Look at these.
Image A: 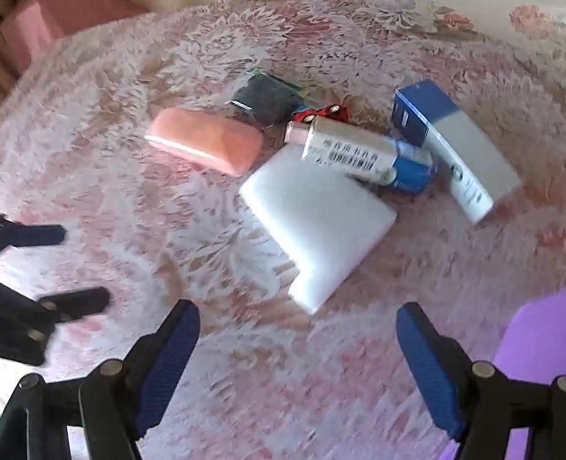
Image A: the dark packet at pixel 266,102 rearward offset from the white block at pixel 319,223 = 7.5cm
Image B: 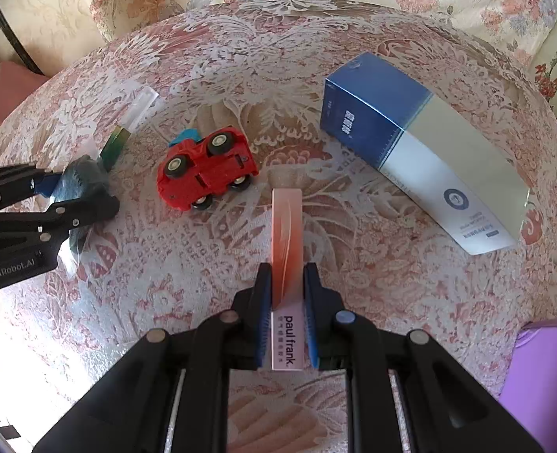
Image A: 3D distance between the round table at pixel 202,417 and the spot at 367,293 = 17.6cm
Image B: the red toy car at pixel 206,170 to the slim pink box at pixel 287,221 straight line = 5.7cm
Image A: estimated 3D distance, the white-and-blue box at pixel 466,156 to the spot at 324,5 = 37.0cm
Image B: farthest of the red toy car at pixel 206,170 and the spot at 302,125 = the spot at 302,125
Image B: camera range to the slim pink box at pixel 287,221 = 12.7cm
